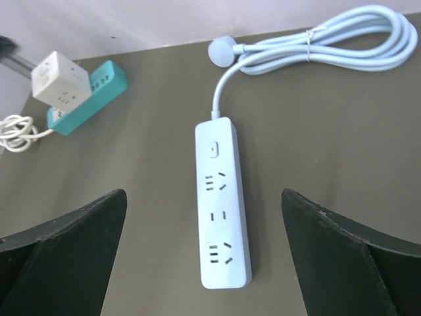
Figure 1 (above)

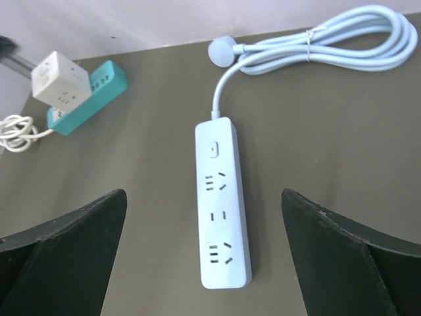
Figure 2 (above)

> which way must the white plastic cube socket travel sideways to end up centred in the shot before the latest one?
right
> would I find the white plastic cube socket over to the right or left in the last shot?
left
